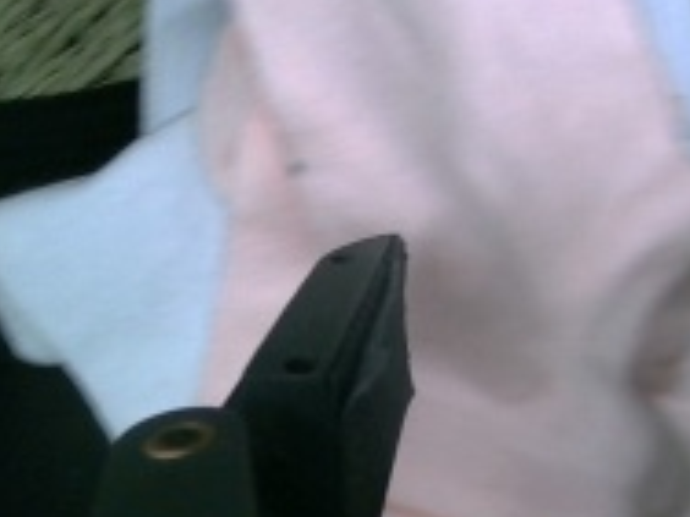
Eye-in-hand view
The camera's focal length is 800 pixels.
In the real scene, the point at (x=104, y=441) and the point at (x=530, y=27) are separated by 11.2 centimeters, point to point.
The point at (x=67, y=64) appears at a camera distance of 18.7 centimeters.
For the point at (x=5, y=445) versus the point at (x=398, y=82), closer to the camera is the point at (x=398, y=82).
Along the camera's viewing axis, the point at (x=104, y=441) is 16.3 centimeters out.
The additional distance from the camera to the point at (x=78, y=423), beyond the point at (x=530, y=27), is 2.2 centimeters.
